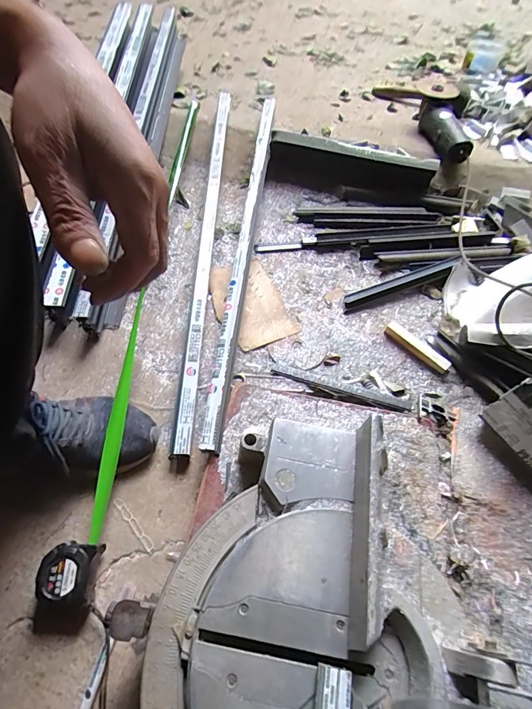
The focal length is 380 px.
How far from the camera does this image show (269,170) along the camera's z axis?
36.74 inches

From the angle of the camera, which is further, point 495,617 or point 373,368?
point 373,368

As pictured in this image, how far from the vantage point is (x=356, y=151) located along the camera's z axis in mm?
869

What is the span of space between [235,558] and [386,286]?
578 mm

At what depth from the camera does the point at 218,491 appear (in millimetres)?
524

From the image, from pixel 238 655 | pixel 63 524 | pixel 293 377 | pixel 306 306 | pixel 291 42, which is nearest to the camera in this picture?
pixel 238 655

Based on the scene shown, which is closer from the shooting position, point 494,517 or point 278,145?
point 494,517

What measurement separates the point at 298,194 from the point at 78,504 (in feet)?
2.547

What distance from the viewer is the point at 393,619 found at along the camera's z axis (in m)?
0.377

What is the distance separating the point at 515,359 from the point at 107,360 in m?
0.685

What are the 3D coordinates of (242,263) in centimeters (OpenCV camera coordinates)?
(-4.3, -16.5, 69.8)

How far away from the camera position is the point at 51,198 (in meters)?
0.211

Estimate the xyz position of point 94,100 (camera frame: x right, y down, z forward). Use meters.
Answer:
(-0.098, -0.144, 0.218)

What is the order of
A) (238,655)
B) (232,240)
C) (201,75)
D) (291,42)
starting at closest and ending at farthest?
(238,655) → (232,240) → (201,75) → (291,42)

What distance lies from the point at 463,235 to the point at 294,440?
0.649 metres

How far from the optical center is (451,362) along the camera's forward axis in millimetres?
666

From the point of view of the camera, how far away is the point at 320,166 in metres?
0.883

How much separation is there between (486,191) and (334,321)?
1.690 ft

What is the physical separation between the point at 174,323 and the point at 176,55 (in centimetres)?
89.6

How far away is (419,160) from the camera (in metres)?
0.862

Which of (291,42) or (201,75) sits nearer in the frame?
(201,75)

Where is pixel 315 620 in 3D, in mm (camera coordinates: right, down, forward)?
(50, 270, 389)

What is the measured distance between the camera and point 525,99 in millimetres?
1101
